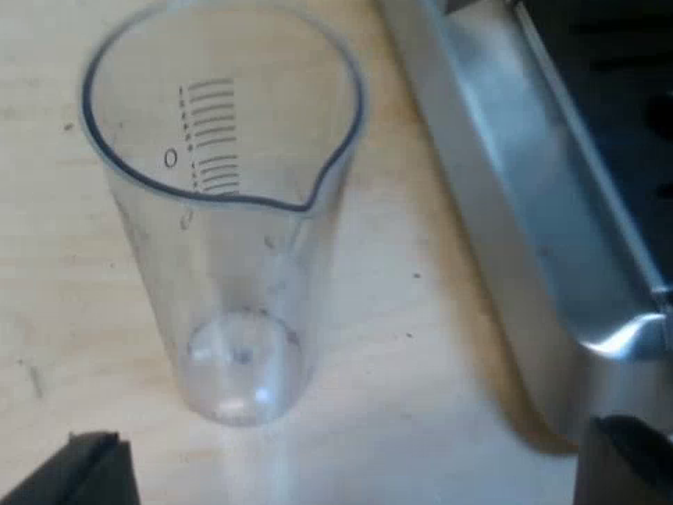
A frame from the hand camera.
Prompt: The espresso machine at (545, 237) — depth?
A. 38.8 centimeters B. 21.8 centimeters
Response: B

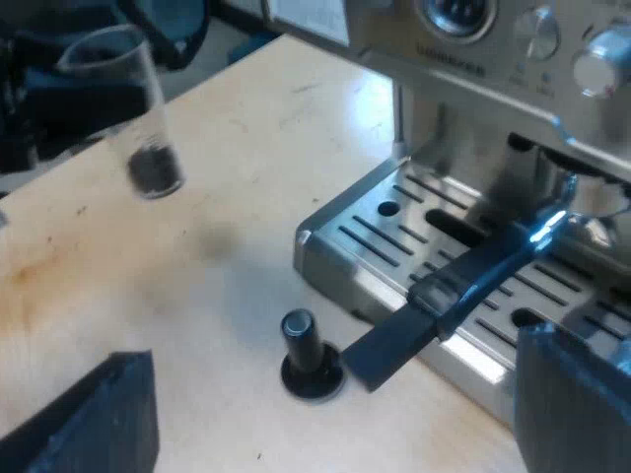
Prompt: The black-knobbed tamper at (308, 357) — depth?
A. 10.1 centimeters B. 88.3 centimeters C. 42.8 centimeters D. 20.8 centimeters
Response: C

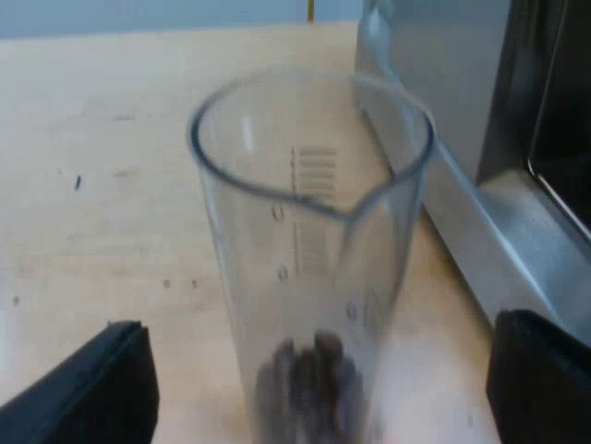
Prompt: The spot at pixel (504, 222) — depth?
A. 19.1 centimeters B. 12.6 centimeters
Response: A

